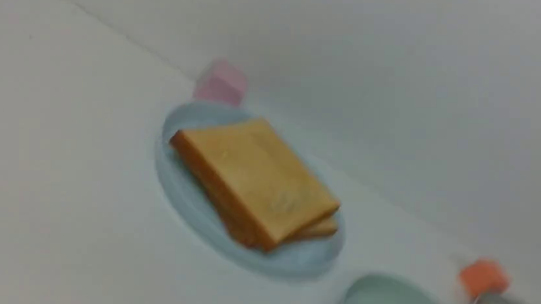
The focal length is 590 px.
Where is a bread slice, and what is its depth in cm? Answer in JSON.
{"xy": [263, 187], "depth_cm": 44.5}
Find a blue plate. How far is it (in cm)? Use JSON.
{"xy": [301, 259], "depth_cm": 45.7}
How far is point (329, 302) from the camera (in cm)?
44.8
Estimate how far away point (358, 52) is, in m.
0.579
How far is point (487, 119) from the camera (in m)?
0.635
